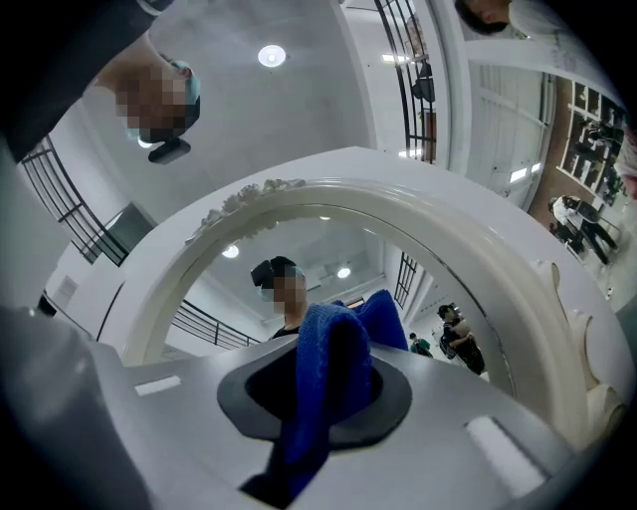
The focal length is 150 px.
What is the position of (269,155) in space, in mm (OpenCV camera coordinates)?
(-1241, -2544, 3234)

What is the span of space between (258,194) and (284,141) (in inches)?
154.40

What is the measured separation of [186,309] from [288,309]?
13.421 feet

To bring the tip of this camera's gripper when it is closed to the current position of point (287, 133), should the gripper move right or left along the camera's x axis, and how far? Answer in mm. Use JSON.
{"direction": "left", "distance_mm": 752}

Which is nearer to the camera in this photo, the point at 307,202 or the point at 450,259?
the point at 450,259

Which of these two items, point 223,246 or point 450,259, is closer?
point 450,259

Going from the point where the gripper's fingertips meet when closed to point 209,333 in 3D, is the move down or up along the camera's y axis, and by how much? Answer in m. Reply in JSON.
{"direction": "down", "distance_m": 1.971}

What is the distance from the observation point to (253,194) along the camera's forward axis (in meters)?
0.303

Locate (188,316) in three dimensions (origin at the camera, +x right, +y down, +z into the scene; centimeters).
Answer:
(-325.2, 144.7, 293.0)

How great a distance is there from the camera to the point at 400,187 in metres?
0.168

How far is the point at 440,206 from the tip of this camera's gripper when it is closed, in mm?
171

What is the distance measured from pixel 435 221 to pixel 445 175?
268mm

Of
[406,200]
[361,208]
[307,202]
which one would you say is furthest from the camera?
[307,202]

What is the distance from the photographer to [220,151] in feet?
9.016

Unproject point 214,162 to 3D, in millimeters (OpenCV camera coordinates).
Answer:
(-2546, -2321, 2878)

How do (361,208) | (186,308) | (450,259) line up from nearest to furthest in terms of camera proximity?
(450,259) < (361,208) < (186,308)

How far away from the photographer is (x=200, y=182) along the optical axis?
10.045 feet

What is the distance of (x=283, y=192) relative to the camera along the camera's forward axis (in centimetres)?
28.2

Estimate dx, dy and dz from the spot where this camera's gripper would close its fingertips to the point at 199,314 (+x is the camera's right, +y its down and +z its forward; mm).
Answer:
(-3151, 1428, 3134)

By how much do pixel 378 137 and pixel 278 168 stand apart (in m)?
3.455

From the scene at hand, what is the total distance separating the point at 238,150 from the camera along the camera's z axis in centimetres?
289.3

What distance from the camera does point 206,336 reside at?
10.450 feet

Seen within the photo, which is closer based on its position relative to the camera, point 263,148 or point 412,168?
point 412,168

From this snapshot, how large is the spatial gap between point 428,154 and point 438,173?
2768 mm

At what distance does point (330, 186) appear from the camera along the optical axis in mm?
229

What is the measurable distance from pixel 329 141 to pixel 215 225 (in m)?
4.282

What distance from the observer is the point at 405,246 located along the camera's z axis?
0.163 meters
